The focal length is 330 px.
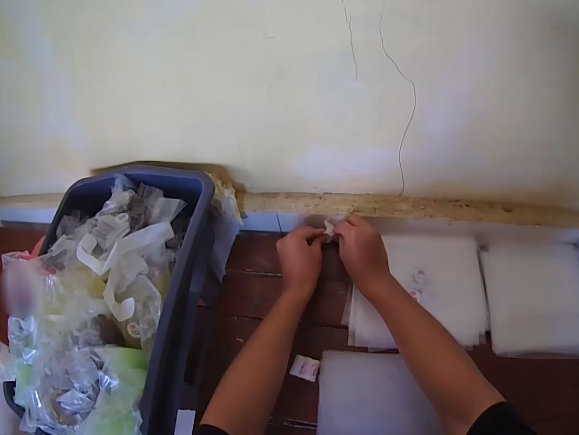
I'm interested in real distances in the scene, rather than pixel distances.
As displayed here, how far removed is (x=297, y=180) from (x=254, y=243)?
5.62 inches

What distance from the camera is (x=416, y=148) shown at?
457 mm

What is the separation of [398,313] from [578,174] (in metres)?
0.387

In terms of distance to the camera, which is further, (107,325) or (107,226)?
(107,226)

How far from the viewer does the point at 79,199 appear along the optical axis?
0.566 meters

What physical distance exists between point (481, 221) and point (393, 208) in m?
0.163

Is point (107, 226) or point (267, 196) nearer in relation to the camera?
point (107, 226)

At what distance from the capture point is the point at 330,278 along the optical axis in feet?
1.836

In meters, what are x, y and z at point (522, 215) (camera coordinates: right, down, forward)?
(0.415, -0.009, 0.487)

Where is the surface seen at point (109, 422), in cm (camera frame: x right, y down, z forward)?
(-22.9, 24.4, 30.4)

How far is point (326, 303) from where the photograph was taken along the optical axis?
52.7cm

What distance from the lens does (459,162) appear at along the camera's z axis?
458 millimetres

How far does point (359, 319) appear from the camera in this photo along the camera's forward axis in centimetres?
48.8

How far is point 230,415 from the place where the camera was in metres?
0.311

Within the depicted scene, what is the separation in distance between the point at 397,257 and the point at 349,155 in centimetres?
18.2

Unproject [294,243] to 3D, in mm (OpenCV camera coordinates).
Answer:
(7, 40, 514)

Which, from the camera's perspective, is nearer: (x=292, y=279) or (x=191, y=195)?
(x=292, y=279)

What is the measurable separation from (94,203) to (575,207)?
0.905 meters

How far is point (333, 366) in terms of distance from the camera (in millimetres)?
459

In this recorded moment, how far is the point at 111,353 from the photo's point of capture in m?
0.367

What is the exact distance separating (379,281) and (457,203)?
22.0 centimetres
